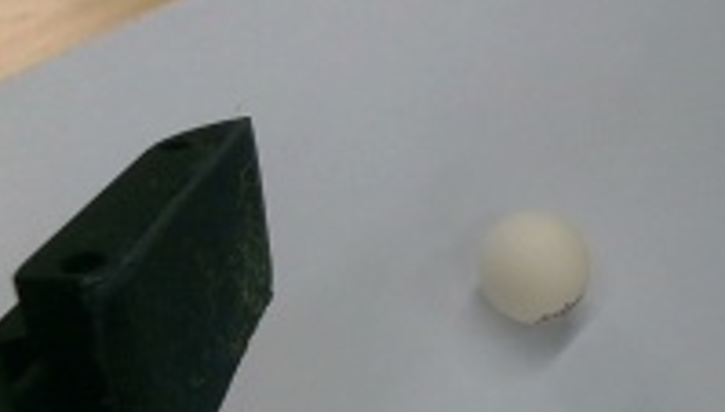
A straight line from the ball at (537, 267) to point (511, 410) would be 2 in long.
Given the ball at (537, 267) and point (165, 322), the farther one from the lens is the ball at (537, 267).
The camera sees point (205, 329) at a depth of 4 in.
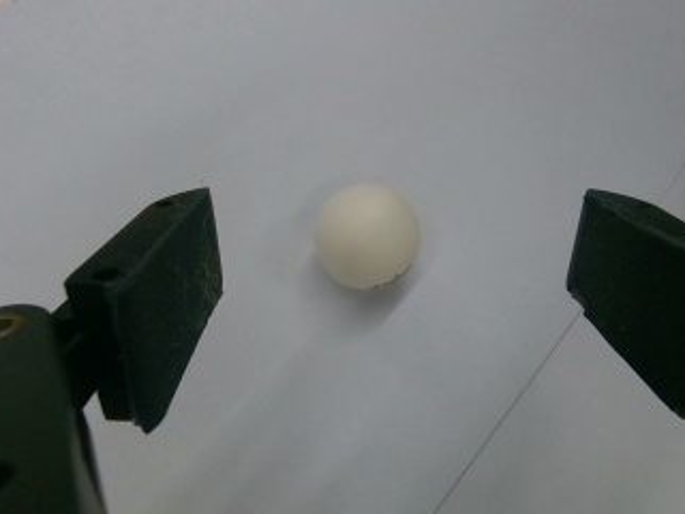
A straight line from point (185, 467) to the ball at (369, 236) would be 4 in long.
Given point (165, 172) and the ball at (369, 236), the farther one from the lens is point (165, 172).
The camera sees point (651, 180) at a depth of 9 in.
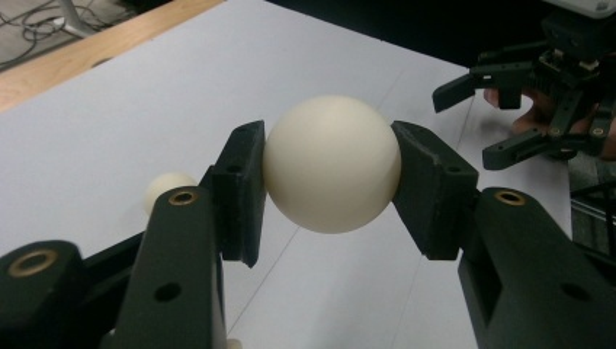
A straight line from point (435, 288) to point (381, 28) would be 27 in long.
Given point (345, 83) and the ball at (331, 165), the farther one from the lens is point (345, 83).
The camera sees point (546, 82) at a depth of 10 in.
